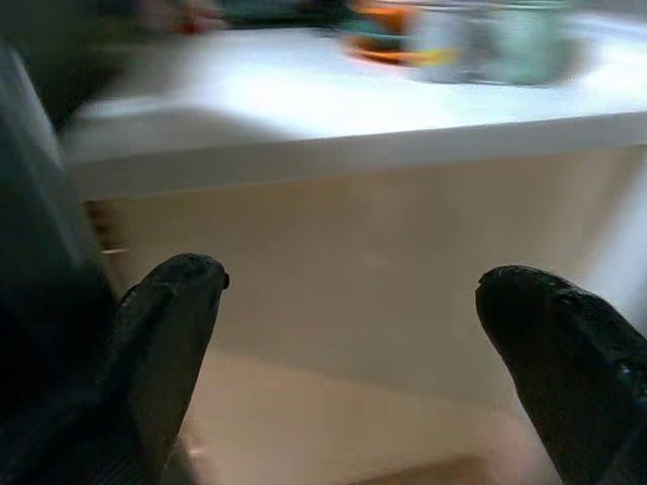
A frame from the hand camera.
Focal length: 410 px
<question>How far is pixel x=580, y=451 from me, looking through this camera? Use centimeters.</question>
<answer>6.9 centimeters</answer>
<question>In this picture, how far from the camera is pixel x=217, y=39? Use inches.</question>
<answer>33.0 inches</answer>
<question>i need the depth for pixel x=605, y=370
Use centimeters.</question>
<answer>6.2 centimeters</answer>
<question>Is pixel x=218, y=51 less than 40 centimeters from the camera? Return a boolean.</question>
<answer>false</answer>
